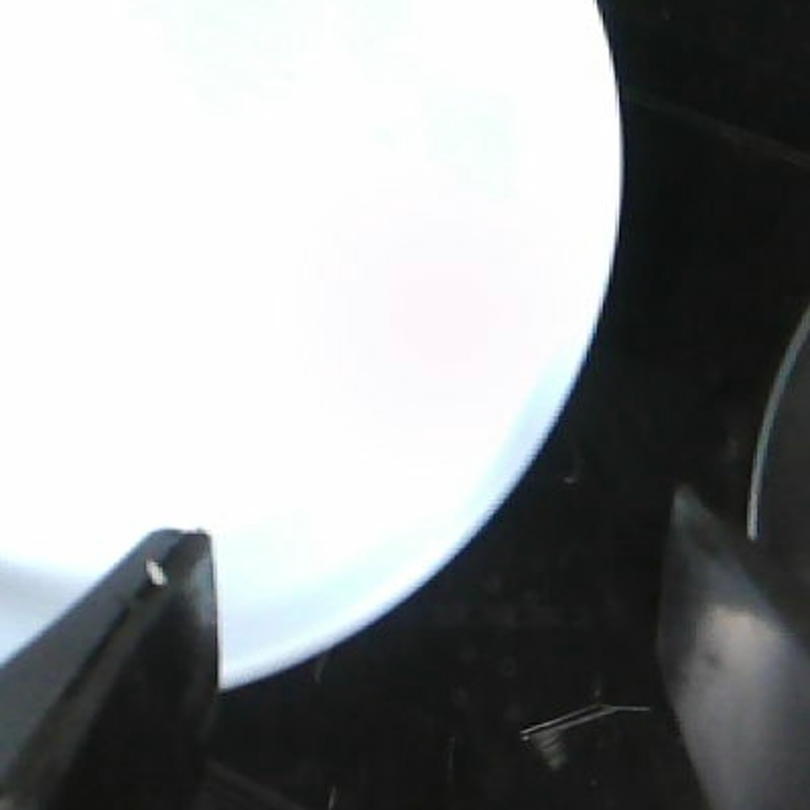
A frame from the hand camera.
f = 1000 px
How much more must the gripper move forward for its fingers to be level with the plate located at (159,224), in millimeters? 99
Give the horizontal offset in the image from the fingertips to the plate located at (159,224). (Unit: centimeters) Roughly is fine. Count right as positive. -6
